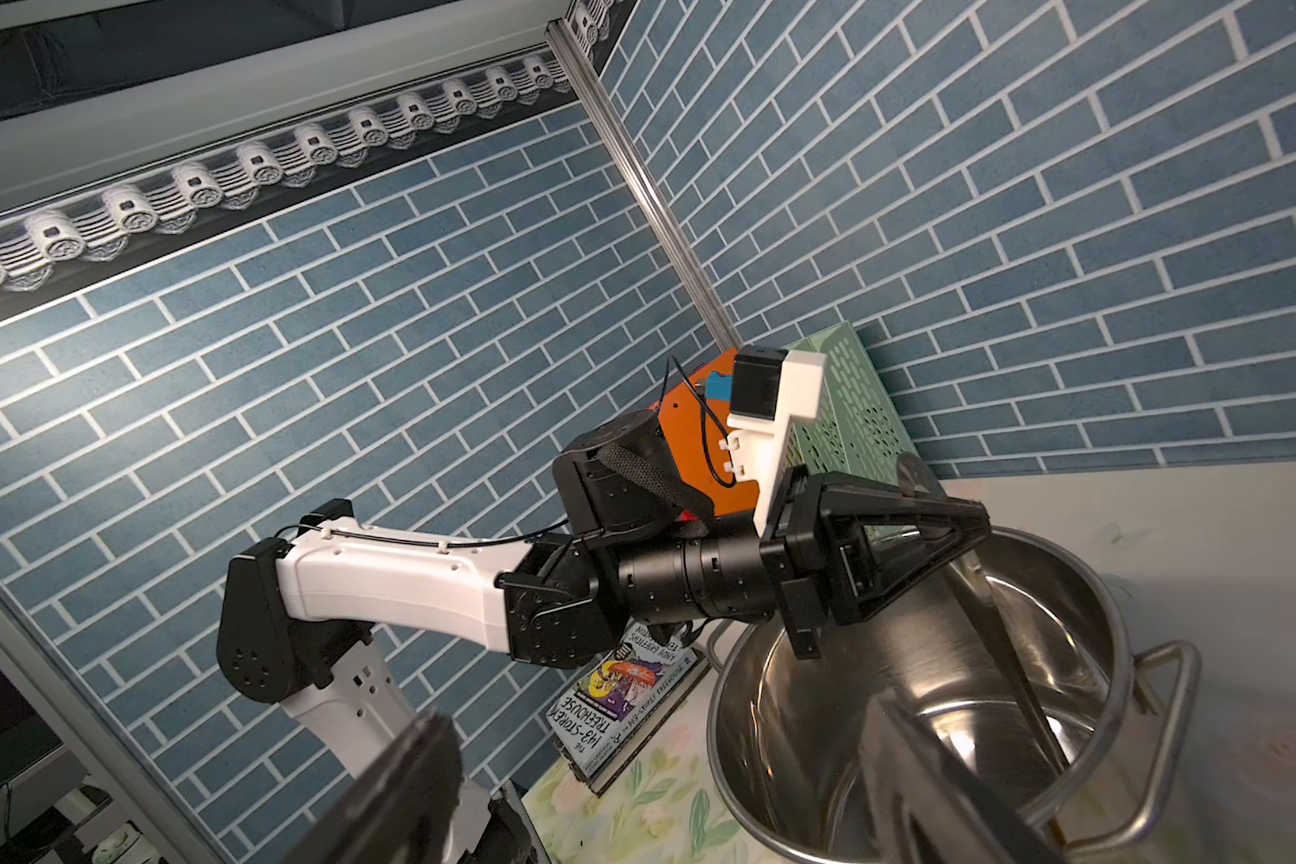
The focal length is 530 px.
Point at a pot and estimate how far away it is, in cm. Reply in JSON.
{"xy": [788, 708], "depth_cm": 44.5}
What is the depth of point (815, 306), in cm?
85.7
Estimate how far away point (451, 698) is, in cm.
77.1
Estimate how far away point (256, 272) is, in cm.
72.3
